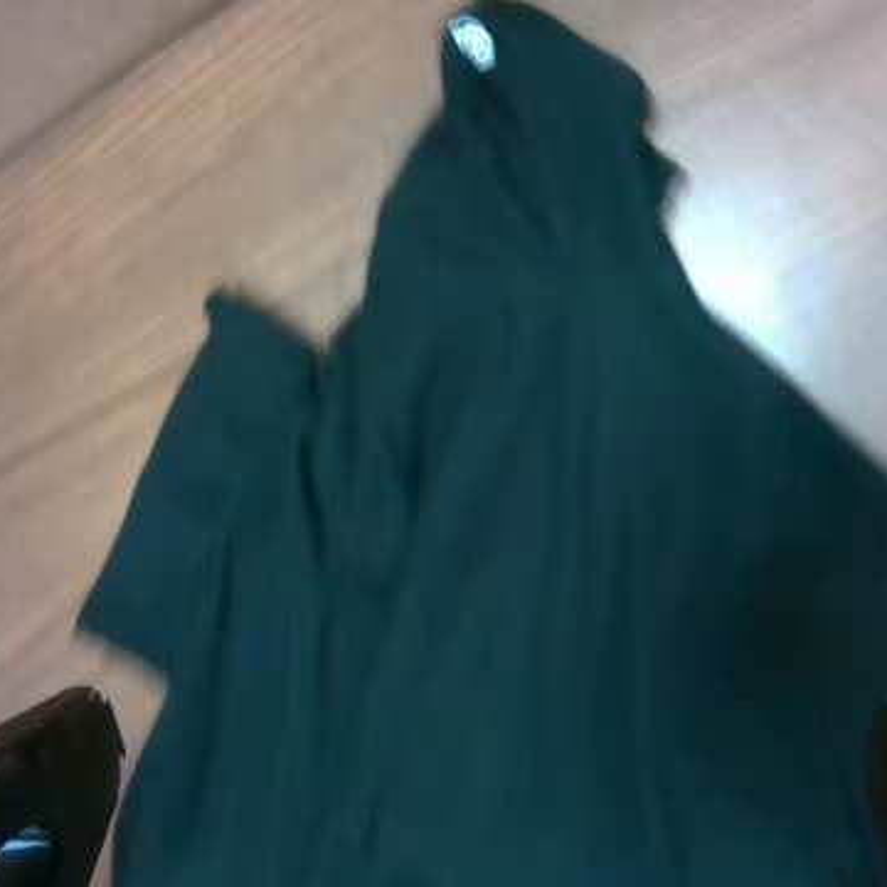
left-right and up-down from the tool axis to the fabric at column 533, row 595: 0.019 meters to the right, 0.157 meters down.
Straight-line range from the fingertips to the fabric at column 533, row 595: 0.294 meters.
